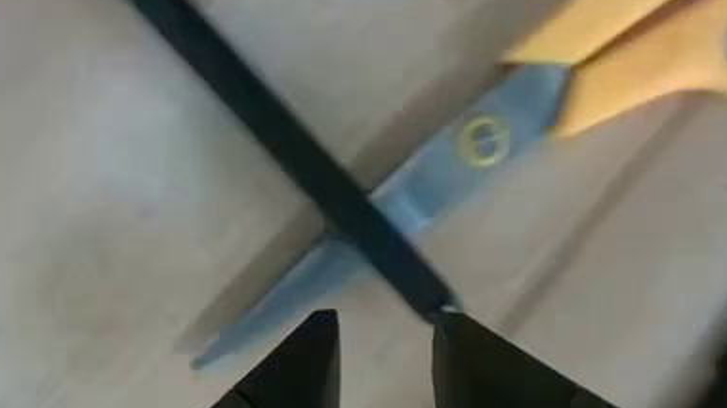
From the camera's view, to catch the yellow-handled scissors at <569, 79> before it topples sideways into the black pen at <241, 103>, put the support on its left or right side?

left

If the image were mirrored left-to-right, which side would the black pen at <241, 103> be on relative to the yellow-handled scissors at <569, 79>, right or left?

right

